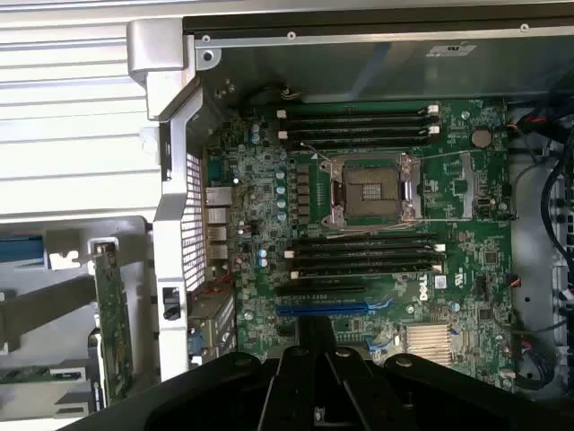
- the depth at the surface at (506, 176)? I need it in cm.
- Depth: 35.3 centimetres.
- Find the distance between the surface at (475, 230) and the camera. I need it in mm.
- I'd estimate 355 millimetres.
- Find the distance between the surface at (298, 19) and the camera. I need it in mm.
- Close to 206 millimetres.
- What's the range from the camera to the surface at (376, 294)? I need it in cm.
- About 35.6 centimetres.
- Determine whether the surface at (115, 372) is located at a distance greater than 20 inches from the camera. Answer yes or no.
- no
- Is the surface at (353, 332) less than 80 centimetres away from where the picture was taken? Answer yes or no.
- yes
